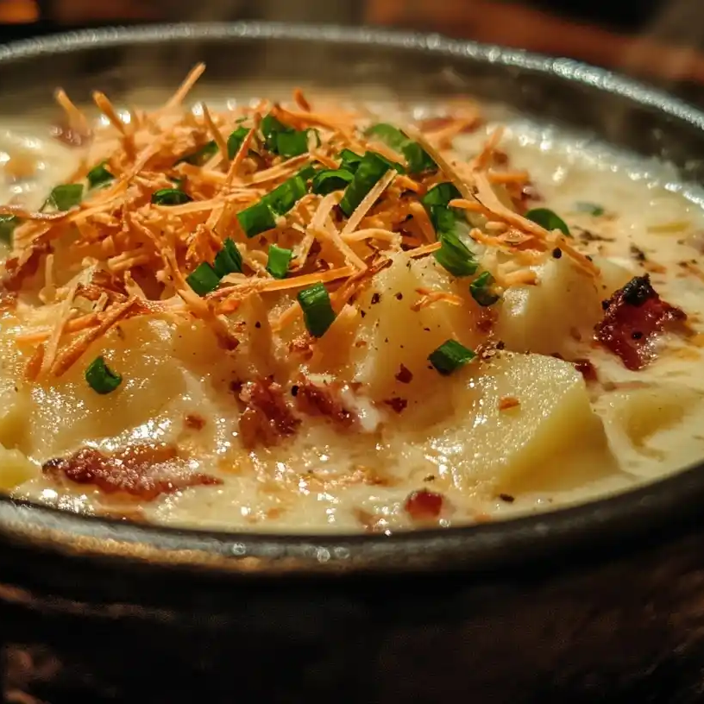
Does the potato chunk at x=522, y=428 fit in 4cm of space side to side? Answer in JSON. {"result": true}
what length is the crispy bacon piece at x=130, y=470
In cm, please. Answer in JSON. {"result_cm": 2.3}
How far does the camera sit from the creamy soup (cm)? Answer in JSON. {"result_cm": 22.9}
